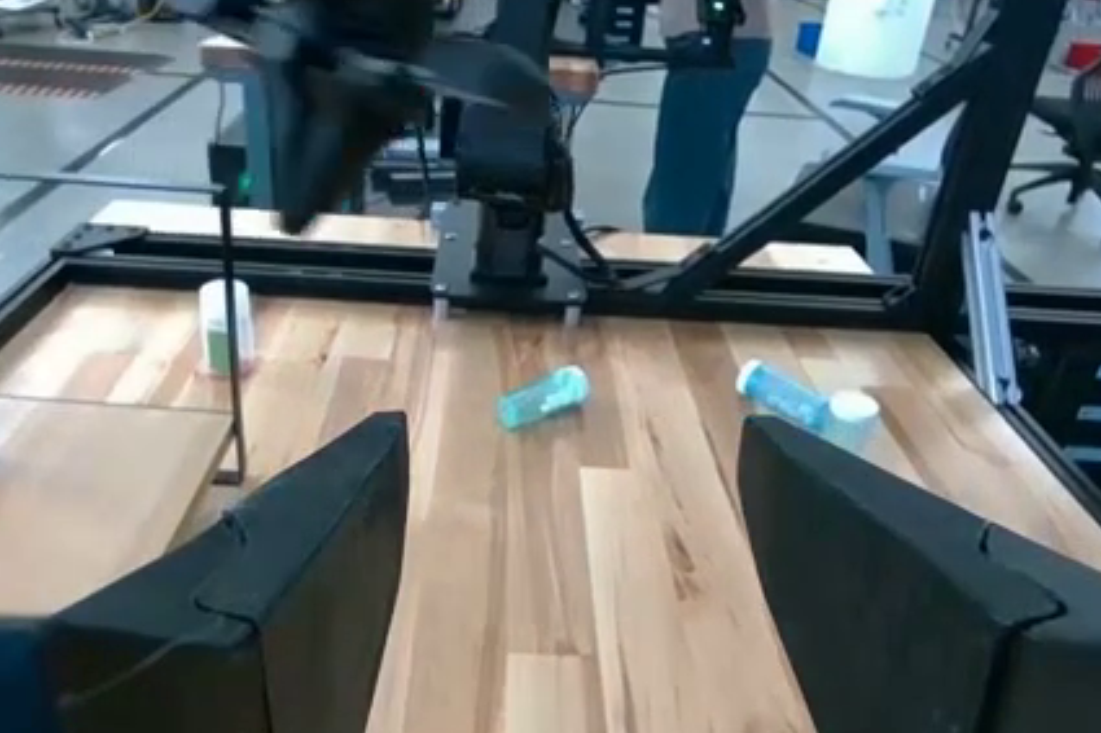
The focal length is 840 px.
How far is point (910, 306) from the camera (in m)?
0.697
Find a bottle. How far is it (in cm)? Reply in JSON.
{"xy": [555, 394], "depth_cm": 56.1}
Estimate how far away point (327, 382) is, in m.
0.589
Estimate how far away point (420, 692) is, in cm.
37.0
